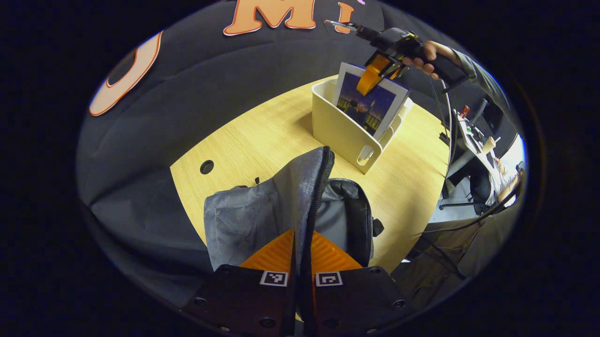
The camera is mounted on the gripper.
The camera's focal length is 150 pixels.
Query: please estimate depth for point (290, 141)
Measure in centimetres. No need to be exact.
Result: roughly 46 centimetres
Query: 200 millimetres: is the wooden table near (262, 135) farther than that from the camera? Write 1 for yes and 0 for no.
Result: 1
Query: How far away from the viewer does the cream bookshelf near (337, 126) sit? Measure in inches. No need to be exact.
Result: roughly 13 inches
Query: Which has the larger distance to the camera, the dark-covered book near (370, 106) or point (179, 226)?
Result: point (179, 226)
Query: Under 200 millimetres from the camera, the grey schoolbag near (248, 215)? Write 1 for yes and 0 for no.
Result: 0
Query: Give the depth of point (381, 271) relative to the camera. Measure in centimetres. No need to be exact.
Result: roughly 6 centimetres
